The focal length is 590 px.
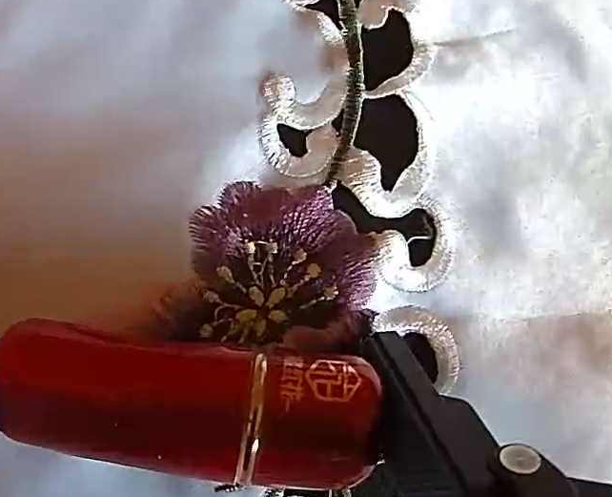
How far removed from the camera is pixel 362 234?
0.429ft

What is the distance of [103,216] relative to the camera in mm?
123

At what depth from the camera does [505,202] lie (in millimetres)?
139

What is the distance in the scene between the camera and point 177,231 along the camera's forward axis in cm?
12.5

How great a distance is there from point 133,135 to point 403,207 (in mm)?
64

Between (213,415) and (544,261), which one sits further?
(544,261)

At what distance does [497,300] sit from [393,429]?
0.05 m

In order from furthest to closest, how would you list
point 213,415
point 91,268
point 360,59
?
point 360,59 → point 91,268 → point 213,415

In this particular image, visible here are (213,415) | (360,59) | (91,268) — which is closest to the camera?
(213,415)

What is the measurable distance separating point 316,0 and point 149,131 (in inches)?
2.26

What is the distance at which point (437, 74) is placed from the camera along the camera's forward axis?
0.14m

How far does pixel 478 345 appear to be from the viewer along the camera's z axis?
0.13 m

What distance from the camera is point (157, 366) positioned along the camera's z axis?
3.81 inches

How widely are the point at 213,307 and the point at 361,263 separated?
3.4 centimetres

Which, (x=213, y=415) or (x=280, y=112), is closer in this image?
(x=213, y=415)

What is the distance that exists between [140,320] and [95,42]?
7.0cm

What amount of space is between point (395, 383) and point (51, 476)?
2.80 inches

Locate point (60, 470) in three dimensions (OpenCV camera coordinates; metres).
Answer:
(-0.048, 0.047, 0.108)

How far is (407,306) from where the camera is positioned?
0.13 m

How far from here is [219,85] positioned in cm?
13.5

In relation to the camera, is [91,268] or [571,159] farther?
[571,159]

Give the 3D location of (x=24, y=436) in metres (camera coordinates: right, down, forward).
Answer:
(-0.049, 0.035, 0.093)

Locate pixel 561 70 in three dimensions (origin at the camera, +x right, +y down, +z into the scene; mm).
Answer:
(76, -48, 153)
